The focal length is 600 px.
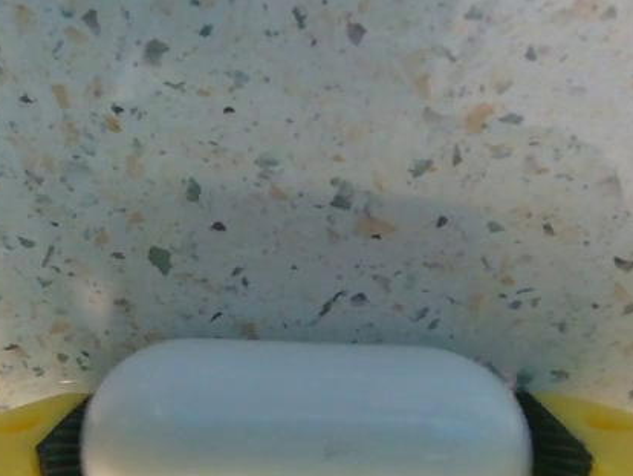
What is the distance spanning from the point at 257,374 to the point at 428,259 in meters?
0.027

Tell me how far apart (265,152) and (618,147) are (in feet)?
0.144

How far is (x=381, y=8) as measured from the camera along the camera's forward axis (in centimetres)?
6.8

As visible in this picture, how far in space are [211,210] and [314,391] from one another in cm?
2.7

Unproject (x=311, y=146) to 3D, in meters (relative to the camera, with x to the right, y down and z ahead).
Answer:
(-0.001, -0.012, 0.075)

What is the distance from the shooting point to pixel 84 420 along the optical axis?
0.261 feet

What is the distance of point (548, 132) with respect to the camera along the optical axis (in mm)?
74

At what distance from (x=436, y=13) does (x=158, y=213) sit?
4.4 cm

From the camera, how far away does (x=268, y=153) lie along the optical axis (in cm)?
7.6

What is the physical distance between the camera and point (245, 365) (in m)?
0.077

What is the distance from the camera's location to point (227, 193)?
0.258ft

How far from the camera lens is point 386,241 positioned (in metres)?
0.081

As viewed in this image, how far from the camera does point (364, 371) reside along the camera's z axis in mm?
77

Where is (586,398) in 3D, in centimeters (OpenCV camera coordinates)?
(4.1, 2.4, 9.2)

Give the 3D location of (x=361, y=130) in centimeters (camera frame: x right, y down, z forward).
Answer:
(0.6, -1.3, 7.4)

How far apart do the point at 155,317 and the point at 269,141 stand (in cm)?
3.2

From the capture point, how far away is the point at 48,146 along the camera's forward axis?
0.250ft

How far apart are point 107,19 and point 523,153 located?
5.3 cm
